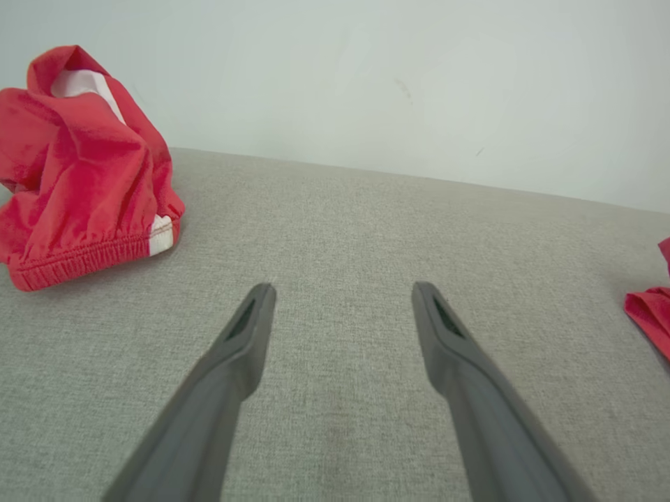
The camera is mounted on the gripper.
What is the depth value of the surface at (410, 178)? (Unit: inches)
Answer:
Around 16.2 inches.
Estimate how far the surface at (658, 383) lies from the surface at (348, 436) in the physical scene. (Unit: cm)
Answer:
About 20.1 centimeters, straight-line.
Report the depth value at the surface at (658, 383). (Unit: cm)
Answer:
The surface at (658, 383) sits about 20.9 centimeters away.
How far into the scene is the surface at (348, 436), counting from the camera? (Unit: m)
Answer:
0.164 meters.
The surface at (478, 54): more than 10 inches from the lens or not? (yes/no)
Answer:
yes
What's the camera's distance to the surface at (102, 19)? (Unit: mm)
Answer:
Roughly 485 millimeters.
